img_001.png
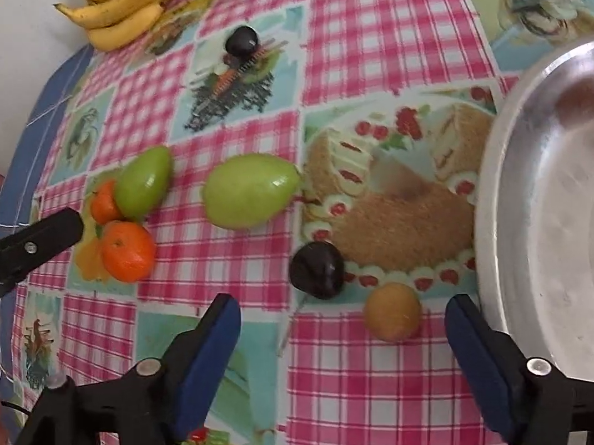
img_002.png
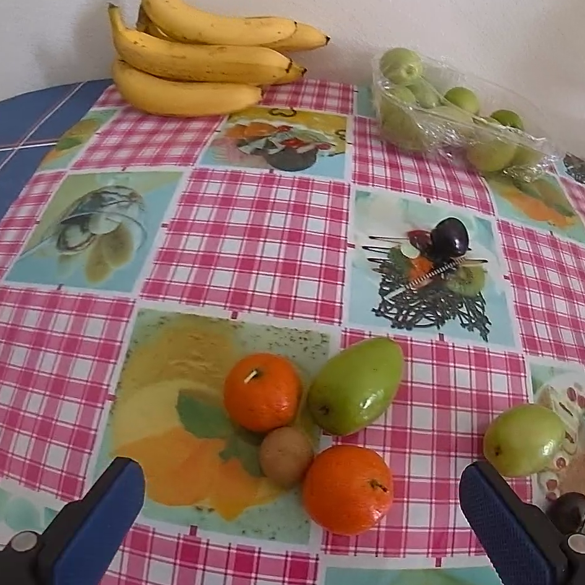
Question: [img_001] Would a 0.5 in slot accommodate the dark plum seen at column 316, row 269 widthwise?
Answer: no

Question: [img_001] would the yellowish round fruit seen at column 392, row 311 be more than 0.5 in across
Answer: yes

